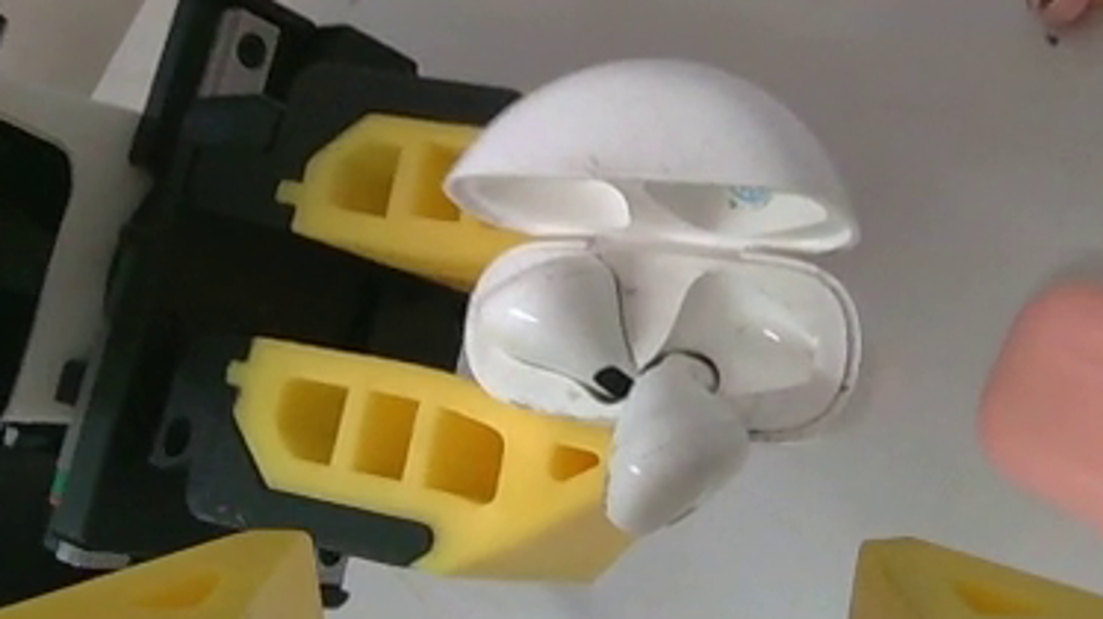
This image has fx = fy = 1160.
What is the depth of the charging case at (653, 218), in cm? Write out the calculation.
Real span ≈ 3.3 cm
Opposite edges: (653, 60), (653, 361)
Apparent span = 361 - 60 = 301 px
Distance = focal length · real span / apparent span = 1160 · 3.3 / 301 = 12.7 cm
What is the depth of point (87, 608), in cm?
7.6
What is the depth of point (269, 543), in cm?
8.5
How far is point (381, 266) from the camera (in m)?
0.178
